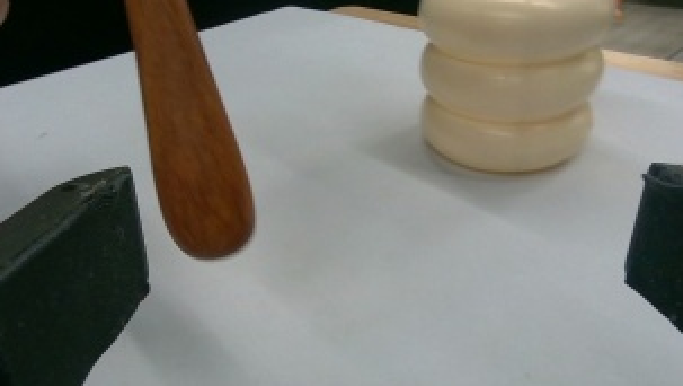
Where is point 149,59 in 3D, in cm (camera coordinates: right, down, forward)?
(-5.8, -4.0, 14.8)

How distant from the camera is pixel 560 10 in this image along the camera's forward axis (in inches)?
9.10

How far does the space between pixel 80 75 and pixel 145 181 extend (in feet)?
0.841

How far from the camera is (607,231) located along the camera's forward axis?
235 millimetres

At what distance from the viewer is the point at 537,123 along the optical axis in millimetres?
265

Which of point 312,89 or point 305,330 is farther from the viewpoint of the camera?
point 312,89

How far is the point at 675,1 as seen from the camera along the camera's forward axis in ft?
9.769

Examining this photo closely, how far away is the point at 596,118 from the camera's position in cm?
33.2

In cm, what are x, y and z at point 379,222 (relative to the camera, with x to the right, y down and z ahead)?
(2.0, 1.5, 25.8)

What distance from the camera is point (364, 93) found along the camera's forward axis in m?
0.400

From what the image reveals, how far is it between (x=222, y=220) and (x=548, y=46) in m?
0.182

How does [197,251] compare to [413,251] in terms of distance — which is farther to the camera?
[413,251]

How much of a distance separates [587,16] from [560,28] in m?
0.016

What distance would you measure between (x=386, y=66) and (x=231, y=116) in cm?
15.3

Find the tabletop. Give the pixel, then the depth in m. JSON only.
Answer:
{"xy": [415, 317], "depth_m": 0.203}

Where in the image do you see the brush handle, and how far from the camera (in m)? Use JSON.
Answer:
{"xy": [181, 111], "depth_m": 0.149}

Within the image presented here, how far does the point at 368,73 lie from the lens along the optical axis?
43.8 cm

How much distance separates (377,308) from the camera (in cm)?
20.9

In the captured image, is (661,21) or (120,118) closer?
(120,118)

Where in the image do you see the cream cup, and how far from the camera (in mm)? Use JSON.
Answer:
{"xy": [515, 55], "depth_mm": 242}
